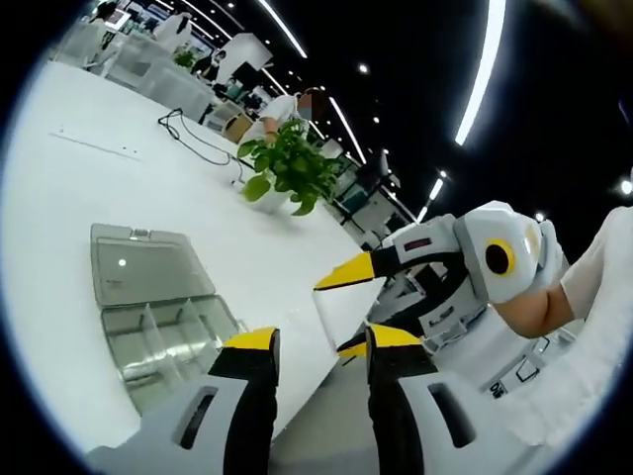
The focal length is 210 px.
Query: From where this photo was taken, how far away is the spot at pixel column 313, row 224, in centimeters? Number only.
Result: 111.8
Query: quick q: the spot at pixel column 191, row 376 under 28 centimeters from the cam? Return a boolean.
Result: true
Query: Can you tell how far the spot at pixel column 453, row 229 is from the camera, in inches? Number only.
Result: 6.0
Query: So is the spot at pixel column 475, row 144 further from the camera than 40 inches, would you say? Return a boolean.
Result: true
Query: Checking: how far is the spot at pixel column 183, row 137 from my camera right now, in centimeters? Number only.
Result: 58.7
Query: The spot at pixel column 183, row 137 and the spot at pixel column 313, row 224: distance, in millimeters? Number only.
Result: 771
